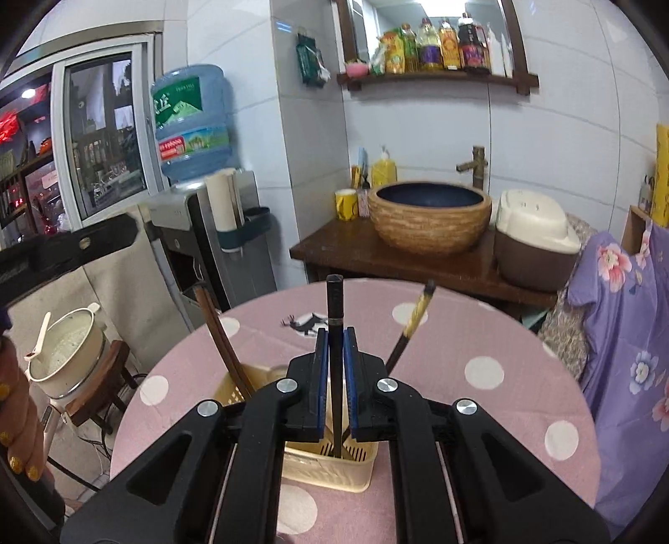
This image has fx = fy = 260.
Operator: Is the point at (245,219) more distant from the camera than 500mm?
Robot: yep
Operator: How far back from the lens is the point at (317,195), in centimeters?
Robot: 89
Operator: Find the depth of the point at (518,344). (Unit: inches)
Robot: 14
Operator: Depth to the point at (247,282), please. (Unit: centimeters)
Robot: 89
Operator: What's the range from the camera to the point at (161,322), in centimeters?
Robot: 89
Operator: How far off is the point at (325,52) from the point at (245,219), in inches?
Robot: 28
